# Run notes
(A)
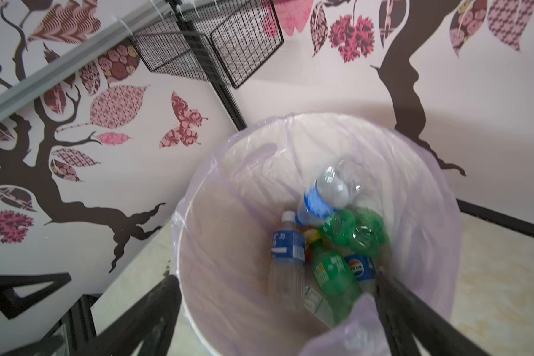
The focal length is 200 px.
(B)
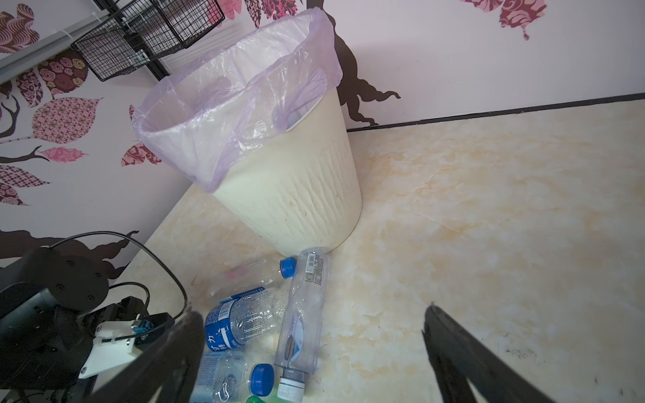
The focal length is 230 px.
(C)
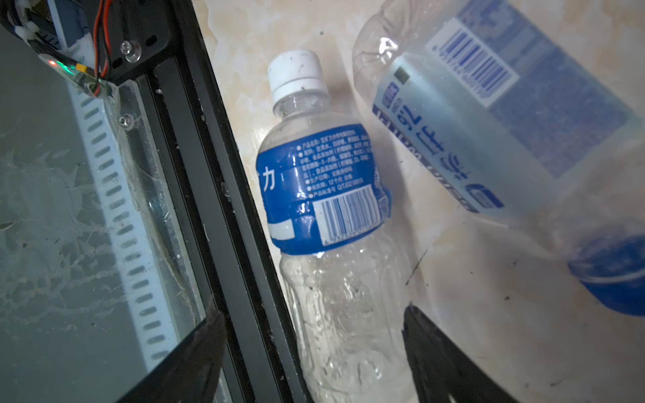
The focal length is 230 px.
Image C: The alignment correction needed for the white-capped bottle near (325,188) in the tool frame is 0.2 inches to the right and 1.8 inches up.
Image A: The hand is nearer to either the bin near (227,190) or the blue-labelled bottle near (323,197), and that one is the bin.
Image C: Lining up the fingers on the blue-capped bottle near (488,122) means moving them 2.6 inches to the right and 2.8 inches up.
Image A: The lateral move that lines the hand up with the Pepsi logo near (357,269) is 5.7 inches to the right.
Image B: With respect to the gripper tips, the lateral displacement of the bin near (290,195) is 1.1 inches to the left.
